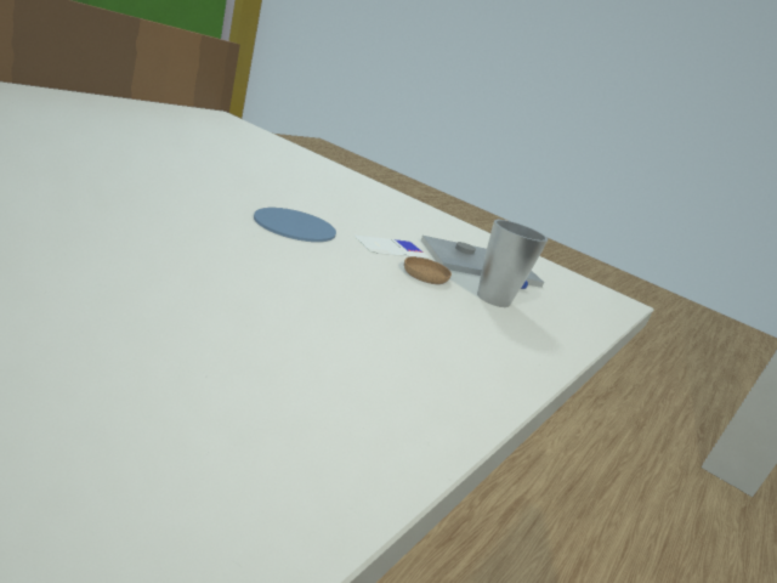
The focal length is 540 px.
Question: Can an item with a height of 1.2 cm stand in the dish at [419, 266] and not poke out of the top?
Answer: No.

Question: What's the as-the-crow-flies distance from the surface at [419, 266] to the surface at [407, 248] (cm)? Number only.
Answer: 6.4

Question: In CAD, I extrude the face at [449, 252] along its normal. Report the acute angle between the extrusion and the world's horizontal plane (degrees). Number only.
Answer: 89

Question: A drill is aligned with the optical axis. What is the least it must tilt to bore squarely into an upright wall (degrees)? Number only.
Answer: 22

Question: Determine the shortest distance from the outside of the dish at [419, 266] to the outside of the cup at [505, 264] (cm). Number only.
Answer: 3.2

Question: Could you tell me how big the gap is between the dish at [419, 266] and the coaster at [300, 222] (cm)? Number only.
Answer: 9.2

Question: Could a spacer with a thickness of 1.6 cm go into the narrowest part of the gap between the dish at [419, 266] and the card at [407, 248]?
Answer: Yes.

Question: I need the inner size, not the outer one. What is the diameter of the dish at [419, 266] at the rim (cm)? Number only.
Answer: 5.4

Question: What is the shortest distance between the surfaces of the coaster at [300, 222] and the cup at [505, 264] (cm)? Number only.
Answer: 18.0

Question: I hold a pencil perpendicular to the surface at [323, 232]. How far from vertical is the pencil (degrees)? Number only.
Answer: 1

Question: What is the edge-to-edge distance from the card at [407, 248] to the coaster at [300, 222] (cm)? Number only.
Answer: 2.5

